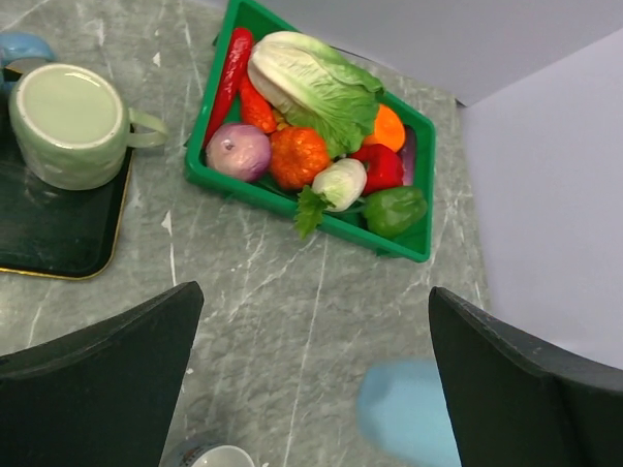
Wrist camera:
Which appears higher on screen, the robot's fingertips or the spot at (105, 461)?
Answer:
the robot's fingertips
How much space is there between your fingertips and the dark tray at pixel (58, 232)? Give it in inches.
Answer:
approximately 13.3 in
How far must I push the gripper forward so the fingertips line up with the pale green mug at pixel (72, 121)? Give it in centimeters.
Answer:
approximately 19.3 cm
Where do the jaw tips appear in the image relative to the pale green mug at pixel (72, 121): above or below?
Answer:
below
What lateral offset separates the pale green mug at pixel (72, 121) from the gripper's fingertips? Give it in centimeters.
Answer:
left 20.0 cm
